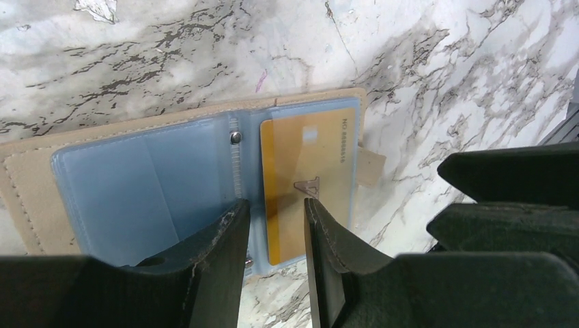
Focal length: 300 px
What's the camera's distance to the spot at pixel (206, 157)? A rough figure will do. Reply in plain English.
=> Seen from the camera, the spot at pixel (206, 157) lies at a depth of 0.13 m.
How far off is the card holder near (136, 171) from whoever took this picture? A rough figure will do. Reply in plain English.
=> From the viewpoint of this photo, the card holder near (136, 171) is 0.11 m away.
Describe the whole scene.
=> An open blue wallet-like holder lies on a white marble-patterned surface with grey veins, with a tan cardboard-like layer under it. A gold card rests on the right side of the holder. Black gripper parts reach in from the bottom and right edges of the photo.
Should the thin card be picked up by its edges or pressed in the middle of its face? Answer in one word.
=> Edges
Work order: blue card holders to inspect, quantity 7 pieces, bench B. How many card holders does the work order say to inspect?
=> 7 pieces
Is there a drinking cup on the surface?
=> No, there is no drinking cup in view.
